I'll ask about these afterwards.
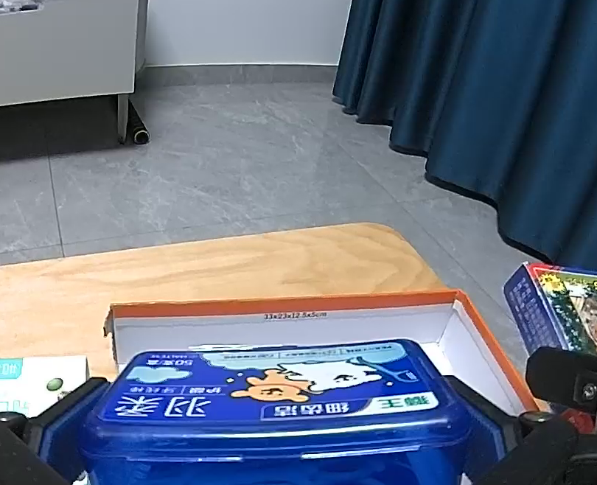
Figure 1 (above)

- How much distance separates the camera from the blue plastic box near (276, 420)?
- 11.3 cm
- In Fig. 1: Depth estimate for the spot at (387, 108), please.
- 164.6 cm
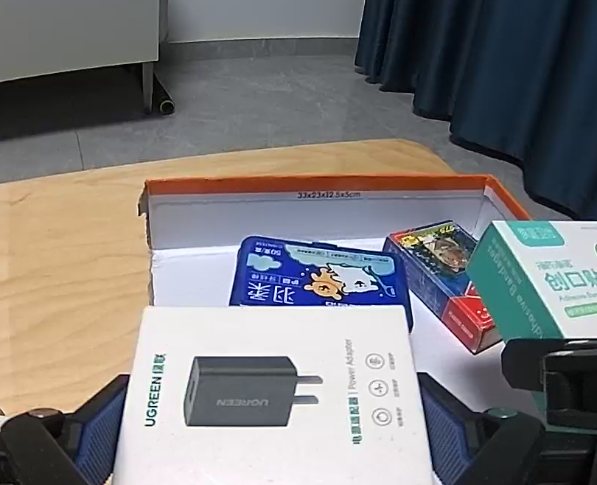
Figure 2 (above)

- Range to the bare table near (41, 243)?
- 32.5 cm
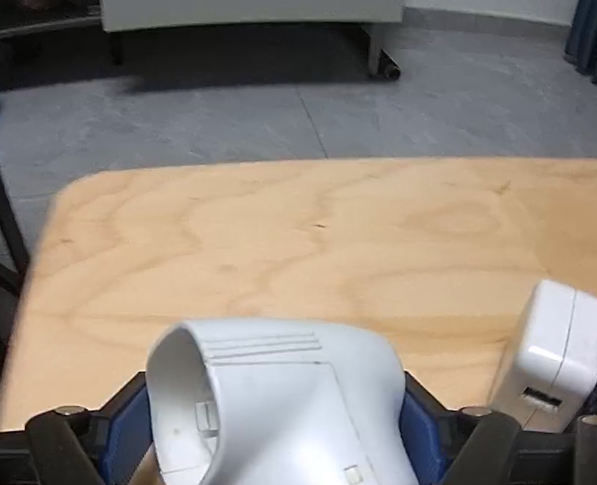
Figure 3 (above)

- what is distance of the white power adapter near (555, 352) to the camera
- 15.2 cm
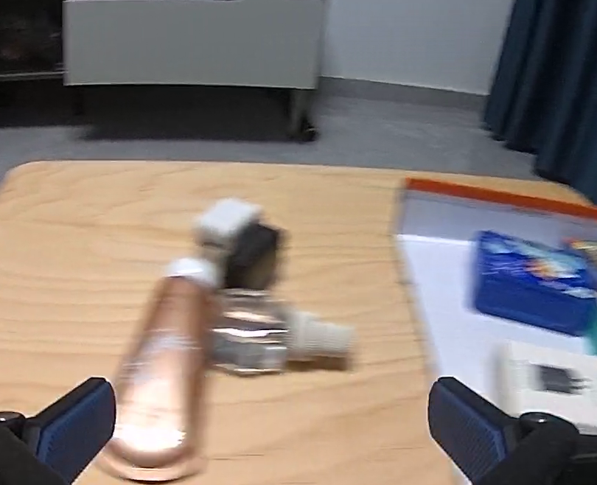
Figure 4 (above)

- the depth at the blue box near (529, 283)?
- 33.7 cm
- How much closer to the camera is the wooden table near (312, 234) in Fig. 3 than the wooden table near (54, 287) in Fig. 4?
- 7.2 cm
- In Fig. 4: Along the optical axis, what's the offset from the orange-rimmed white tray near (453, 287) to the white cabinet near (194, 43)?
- 81.5 cm
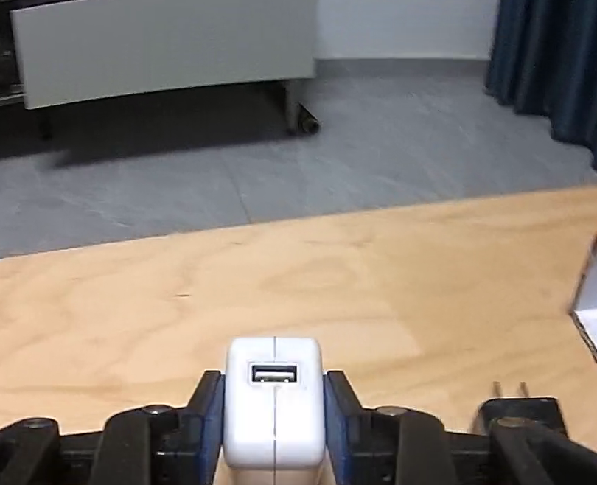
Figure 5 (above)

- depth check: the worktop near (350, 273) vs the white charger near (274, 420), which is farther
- the worktop
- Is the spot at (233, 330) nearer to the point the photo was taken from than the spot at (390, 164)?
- yes
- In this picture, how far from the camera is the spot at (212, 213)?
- 102.9 cm
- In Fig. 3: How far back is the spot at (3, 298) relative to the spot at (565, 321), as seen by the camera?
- 51.9 cm
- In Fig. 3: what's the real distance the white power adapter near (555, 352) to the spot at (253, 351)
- 9.8 cm
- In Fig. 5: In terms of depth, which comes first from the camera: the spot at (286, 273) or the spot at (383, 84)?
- the spot at (286, 273)
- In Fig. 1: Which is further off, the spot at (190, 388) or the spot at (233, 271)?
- the spot at (233, 271)
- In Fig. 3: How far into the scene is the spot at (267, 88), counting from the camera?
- 119.0 cm
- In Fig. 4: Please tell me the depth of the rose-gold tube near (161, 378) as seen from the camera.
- 25.0 cm
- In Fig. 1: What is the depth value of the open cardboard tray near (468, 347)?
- 33.8 cm
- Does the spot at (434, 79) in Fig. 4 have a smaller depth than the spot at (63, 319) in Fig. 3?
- no
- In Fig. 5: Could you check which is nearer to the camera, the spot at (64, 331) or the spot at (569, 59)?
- the spot at (64, 331)
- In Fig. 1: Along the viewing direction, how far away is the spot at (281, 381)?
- 13.0 cm
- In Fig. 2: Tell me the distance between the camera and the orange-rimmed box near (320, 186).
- 32.9 cm
